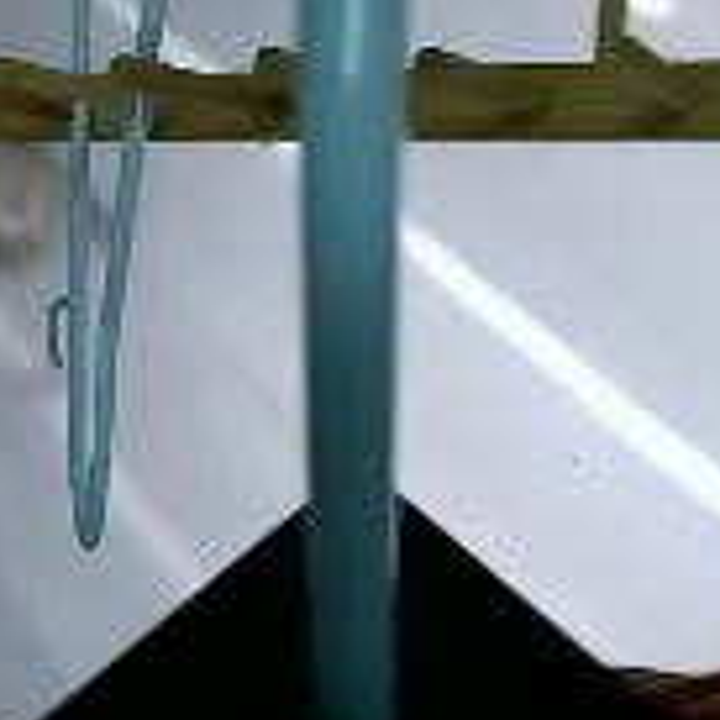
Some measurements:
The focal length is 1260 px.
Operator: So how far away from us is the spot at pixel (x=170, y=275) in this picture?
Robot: The depth is 0.385 m.
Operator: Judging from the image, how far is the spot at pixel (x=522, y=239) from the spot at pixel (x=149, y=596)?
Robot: About 0.165 m apart.
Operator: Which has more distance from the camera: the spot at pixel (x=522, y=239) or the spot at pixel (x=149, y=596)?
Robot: It would be the spot at pixel (x=149, y=596).
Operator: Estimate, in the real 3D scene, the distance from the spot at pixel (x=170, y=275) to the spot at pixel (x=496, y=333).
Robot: Close to 0.105 m.
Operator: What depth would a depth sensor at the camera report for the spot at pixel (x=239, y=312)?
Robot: Looks like 0.379 m.
